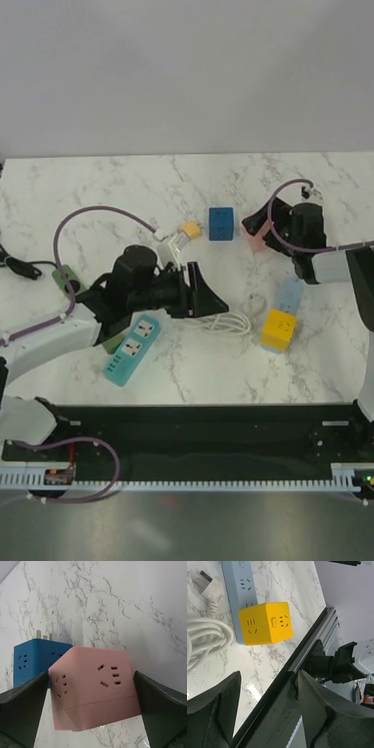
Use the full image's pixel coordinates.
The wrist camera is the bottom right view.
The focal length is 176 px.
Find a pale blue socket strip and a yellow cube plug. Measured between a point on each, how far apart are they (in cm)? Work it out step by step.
Pale blue socket strip: pixel (239, 572), depth ≈ 28.2 cm
Yellow cube plug: pixel (265, 623), depth ≈ 24.9 cm
Offset in the image plane ≈ 9.8 cm
Depth offset = 28.2 - 24.9 = 3.3 cm
Straight-line distance = sqrt(offset in the image plane^2 + depth offset^2) = sqrt(9.8^2 + 3.3^2) = 10.3 cm
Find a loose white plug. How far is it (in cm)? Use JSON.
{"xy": [209, 585], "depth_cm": 23.7}
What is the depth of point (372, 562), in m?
0.21
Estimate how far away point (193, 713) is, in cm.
6.3
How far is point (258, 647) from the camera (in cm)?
35.3
